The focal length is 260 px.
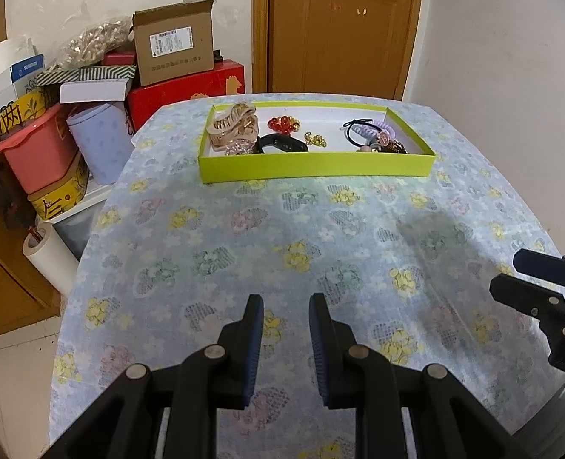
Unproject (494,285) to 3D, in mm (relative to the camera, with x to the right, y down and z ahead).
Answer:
(147, 38, 134)

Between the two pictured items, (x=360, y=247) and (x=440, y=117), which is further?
(x=440, y=117)

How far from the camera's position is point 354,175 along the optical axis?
27.4cm

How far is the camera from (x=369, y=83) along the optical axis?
111.2cm

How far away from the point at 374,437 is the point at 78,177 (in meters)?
0.872

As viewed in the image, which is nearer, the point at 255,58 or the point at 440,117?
the point at 440,117

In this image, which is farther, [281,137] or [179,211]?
[281,137]

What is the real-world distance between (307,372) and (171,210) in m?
0.183

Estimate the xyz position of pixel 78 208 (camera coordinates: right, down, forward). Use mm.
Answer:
(-612, -66, 604)

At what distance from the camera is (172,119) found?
37.6cm

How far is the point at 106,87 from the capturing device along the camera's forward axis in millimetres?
485

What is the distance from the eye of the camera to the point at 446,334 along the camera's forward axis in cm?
15.4

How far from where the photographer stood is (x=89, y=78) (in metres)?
0.464

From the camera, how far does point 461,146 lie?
1.169 feet

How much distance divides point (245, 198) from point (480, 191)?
12.17 inches

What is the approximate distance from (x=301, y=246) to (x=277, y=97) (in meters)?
0.345

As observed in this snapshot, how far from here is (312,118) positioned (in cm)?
36.4

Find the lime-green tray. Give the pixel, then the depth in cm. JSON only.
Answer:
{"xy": [314, 163], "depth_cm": 25.6}
